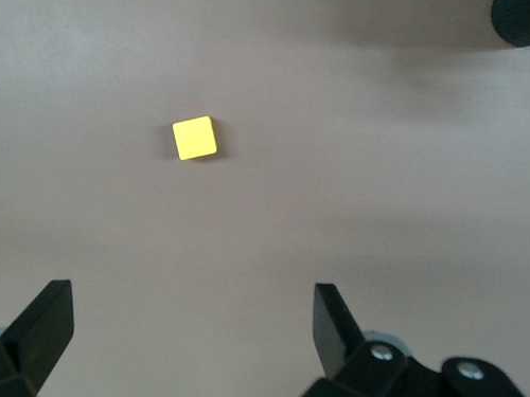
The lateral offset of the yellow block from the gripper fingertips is 0.9 inches left.
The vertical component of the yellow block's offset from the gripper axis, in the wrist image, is 0.9 inches up.
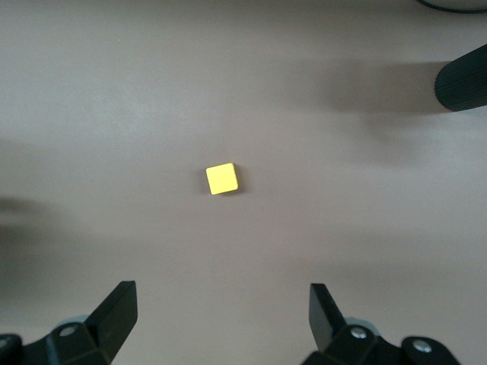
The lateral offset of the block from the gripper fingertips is 1.1 inches left.
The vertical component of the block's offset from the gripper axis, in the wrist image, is 1.0 inches up.
